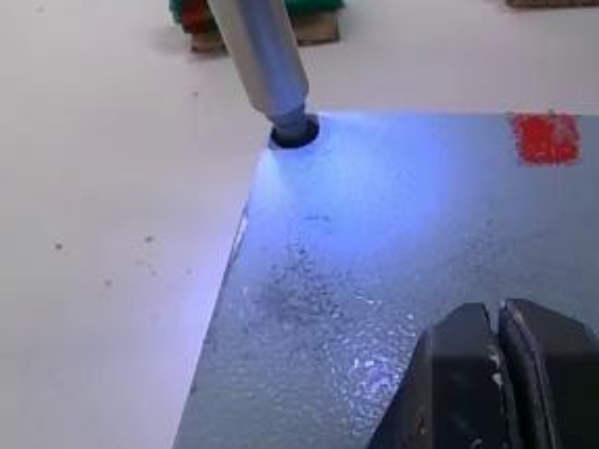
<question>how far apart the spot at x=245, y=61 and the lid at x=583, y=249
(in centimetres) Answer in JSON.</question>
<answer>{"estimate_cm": 5.5}</answer>
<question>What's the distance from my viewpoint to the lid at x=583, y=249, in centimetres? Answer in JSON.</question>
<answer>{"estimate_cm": 10.8}</answer>
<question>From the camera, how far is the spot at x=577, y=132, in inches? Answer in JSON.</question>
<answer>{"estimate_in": 4.8}</answer>
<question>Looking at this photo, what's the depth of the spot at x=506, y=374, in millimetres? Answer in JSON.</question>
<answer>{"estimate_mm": 84}</answer>
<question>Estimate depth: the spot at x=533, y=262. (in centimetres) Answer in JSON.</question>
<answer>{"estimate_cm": 10.8}</answer>
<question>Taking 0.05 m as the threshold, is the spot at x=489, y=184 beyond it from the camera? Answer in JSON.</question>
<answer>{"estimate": true}</answer>
